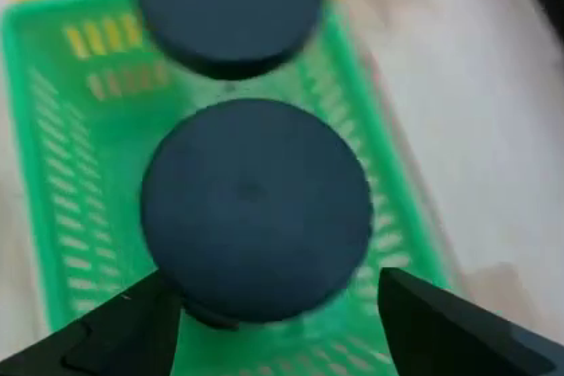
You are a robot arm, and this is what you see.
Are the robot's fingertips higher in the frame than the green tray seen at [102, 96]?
no
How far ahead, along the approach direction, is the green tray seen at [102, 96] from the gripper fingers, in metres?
0.098m
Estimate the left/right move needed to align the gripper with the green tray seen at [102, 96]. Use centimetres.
7.0cm left
